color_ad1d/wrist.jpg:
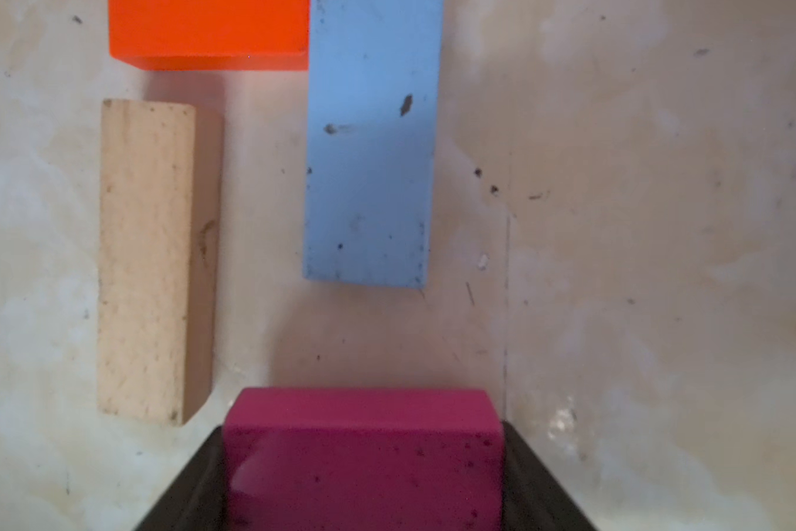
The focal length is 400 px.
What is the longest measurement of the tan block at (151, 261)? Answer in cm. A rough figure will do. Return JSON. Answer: {"estimate_cm": 8}
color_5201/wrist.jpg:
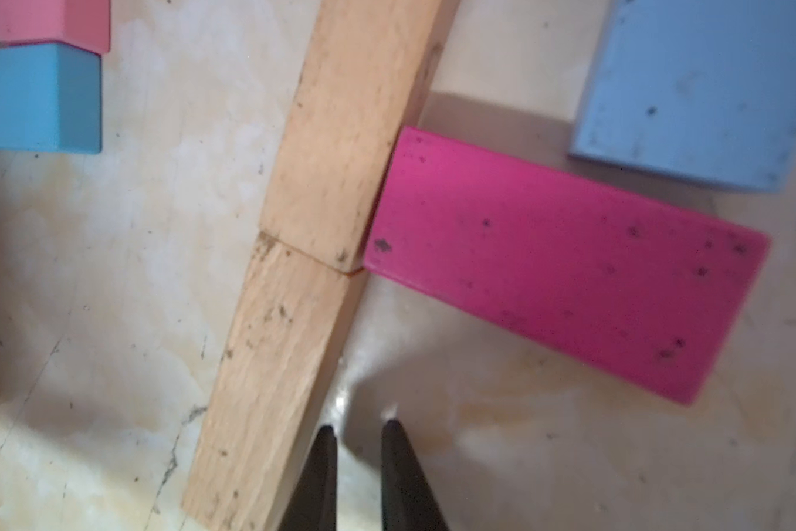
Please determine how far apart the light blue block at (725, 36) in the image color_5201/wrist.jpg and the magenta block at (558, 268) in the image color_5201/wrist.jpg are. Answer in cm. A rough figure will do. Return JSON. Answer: {"estimate_cm": 4}
